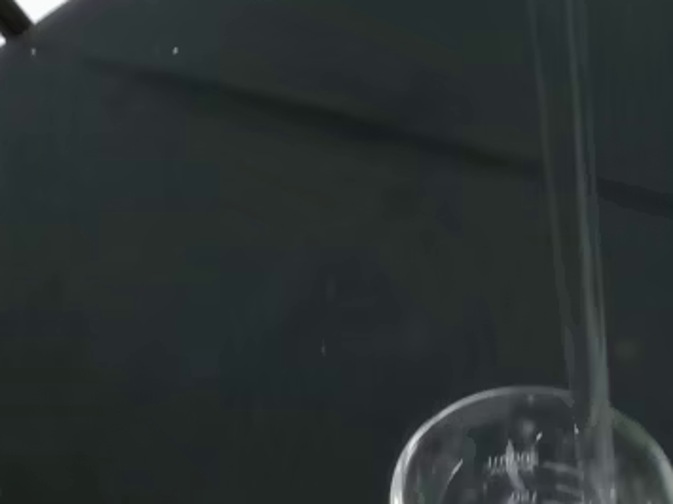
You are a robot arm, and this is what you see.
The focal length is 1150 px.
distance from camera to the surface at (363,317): 46 cm
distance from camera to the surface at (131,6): 66 cm
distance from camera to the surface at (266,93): 58 cm
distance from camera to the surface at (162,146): 55 cm
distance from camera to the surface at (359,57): 60 cm
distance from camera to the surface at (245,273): 48 cm
